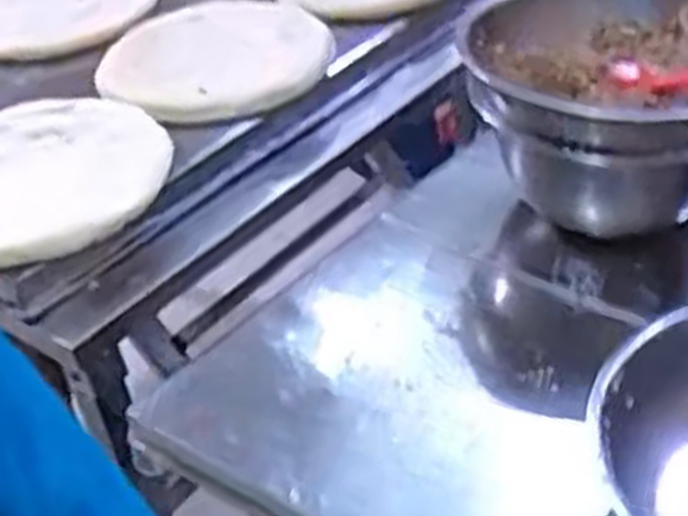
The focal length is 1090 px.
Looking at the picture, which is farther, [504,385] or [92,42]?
[92,42]

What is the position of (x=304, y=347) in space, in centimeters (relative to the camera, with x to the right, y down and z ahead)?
(-2.7, 6.5, 78.9)

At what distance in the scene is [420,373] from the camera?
2.486 feet

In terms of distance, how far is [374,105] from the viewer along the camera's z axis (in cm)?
98.7

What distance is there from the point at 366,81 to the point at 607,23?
220 millimetres

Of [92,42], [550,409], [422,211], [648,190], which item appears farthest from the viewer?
[92,42]

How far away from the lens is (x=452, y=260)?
84.3 centimetres

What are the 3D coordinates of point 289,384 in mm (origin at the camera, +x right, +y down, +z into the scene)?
(-37, 87, 758)

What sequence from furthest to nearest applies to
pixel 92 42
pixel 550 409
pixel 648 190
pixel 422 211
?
1. pixel 92 42
2. pixel 422 211
3. pixel 648 190
4. pixel 550 409

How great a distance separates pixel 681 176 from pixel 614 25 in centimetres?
17.3

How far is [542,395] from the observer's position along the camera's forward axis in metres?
0.72

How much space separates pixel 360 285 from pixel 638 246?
0.723ft

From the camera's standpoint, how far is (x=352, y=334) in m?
0.79

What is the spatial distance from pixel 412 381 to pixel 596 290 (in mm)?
164

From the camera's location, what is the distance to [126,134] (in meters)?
0.89

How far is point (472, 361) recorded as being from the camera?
764 mm

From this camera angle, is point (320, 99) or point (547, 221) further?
point (320, 99)

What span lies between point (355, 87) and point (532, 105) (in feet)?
0.86

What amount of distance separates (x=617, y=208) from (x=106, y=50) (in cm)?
48.7

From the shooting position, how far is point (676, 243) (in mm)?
851

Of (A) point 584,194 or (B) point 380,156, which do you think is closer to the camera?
(A) point 584,194

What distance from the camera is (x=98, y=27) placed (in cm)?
106.4

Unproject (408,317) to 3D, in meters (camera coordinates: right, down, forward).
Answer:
(0.047, 0.044, 0.800)
